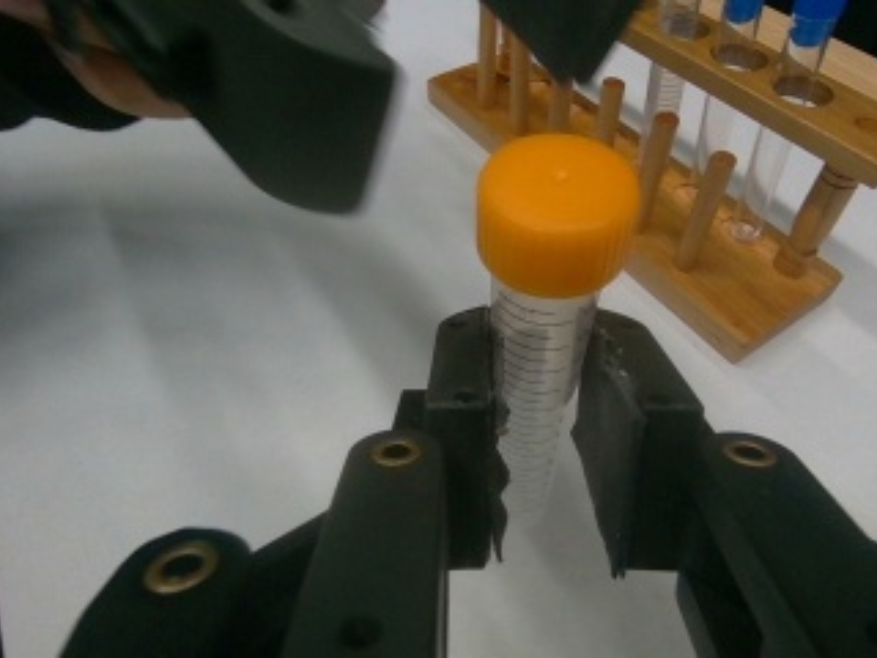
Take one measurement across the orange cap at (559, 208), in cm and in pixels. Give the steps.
Actual size ≈ 1.8 cm
Edges: (559, 135), (559, 297)
Size in pixels = 297 - 135 = 162 px
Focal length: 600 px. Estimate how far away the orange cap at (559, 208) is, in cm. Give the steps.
Distance = focal length * actual size / size in pixels = 600 * 1.8 / 162 = 6.7 cm
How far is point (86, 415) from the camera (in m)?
0.229
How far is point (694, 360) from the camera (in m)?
0.249
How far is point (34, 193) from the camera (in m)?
0.310
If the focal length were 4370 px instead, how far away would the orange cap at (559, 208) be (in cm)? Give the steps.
Distance = focal length * actual size / size in pixels = 4370 * 1.8 / 162 = 48.6 cm
